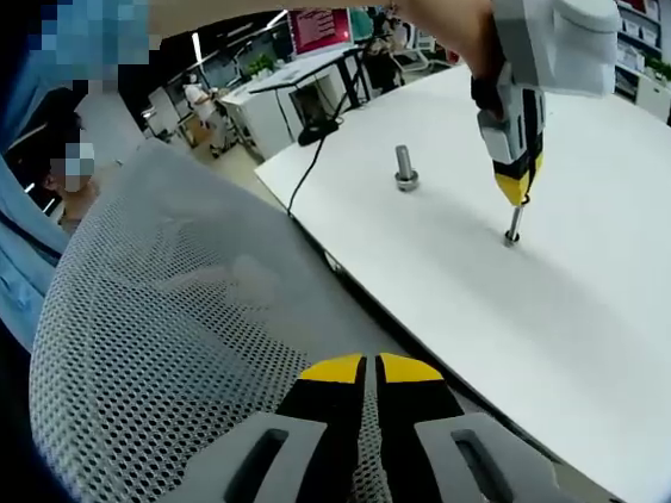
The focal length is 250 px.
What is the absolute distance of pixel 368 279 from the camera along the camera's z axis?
0.29 meters

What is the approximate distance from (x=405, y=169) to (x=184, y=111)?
4840 millimetres

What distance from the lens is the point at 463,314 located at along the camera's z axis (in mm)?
227

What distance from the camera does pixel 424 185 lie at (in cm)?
36.0

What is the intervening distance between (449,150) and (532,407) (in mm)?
416

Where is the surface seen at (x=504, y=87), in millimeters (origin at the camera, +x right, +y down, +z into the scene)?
(99, -99, 101)

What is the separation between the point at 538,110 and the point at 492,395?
9.85 inches

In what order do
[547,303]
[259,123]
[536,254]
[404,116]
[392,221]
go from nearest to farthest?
1. [547,303]
2. [536,254]
3. [392,221]
4. [404,116]
5. [259,123]

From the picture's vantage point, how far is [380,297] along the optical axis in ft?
0.90

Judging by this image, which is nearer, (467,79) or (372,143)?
(372,143)

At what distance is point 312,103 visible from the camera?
221.3 cm

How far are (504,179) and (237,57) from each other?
16.077 feet

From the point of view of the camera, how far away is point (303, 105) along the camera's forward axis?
7.194 feet

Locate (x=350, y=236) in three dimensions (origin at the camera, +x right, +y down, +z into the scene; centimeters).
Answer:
(2.1, -2.1, 34.7)

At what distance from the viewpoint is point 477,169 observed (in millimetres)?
344

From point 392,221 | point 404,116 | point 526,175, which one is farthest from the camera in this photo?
point 404,116

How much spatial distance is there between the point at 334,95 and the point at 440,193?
2.32 metres

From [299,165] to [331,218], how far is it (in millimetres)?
224

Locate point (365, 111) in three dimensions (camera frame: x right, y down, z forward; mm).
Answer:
(77, -394, 626)

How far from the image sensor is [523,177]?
15.5 cm

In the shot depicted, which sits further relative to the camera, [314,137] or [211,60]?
[211,60]

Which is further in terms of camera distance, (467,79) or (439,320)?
(467,79)

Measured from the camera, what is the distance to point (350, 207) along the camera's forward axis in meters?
0.39
